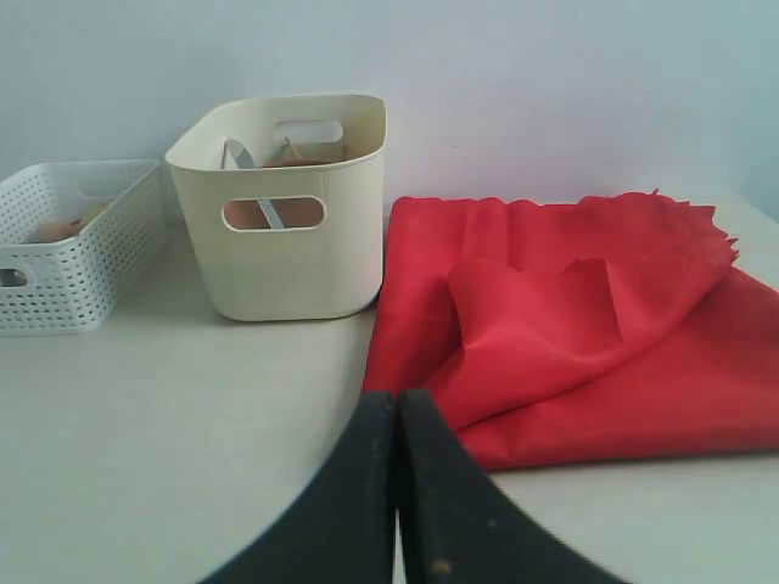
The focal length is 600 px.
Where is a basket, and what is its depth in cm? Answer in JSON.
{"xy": [318, 270], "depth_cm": 48.9}
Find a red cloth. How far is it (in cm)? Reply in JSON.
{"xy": [593, 329], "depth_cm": 43.9}
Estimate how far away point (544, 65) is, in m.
0.63
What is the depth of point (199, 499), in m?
0.35
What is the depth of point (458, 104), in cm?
65.7
